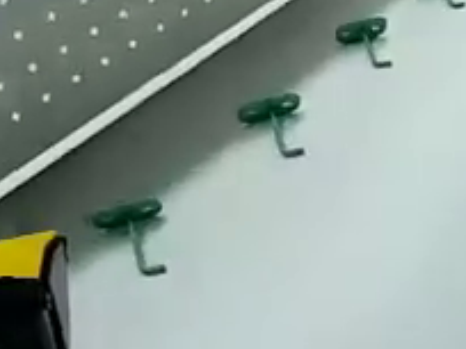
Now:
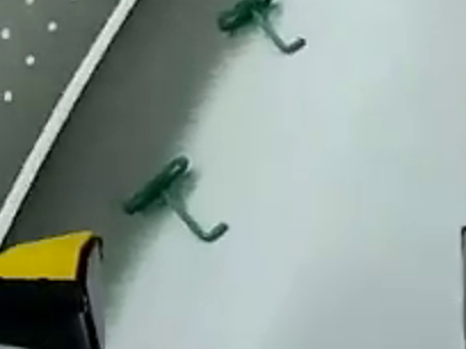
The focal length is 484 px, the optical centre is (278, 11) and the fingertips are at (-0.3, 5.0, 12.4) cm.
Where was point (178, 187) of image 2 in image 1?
[144, 225]
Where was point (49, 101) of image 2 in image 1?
[78, 118]
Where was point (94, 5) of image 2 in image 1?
[147, 60]
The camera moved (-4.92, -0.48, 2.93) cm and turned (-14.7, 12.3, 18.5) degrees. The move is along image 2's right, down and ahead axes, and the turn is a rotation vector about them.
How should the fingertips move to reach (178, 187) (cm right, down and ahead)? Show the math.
Match in image 1: (144, 225)
Lens distortion: significant, but it mostly cancels in the depth
Corrected for the turn = (144, 225) rotated by (14.7, -12.3, -18.5) degrees = (99, 146)
Disparity in x = 99 - 178 = -79 px
Pixels from centre = 99 - 278 = -179 px
Depth = (focal length * move right - pixels from centre * move ahead) / disparity = (484 * (-4.92) - (-179) * 2.93) / (-79) = (-2381.28 - (-524.47)) / (-79) = -1856.81 / (-79) = 23.5 cm
Right of the camera ~ -5.2 cm
Down from the camera ~ 9.1 cm
From the fingertips = (right, down, depth) - fingertips = (-5.2, 9.1, 23.5) - (-0.3, 5.0, 12.4) = (-4.9, 4.1, 11.1) cm
Would the fingertips close on that exact spot? no
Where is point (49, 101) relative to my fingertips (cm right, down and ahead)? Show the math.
Match in image 1: (78, 118)
Lens distortion: too large to triangulate
Depth by eye ~ 27.5 cm
Right of the camera ~ -14.3 cm
Down from the camera ~ 5.6 cm
From the fingertips = (right, down, depth) - fingertips = (-14.3, 5.6, 27.5) - (-0.3, 5.0, 12.4) = (-14.0, 0.6, 15.1) cm
Would the fingertips close on that exact spot? no
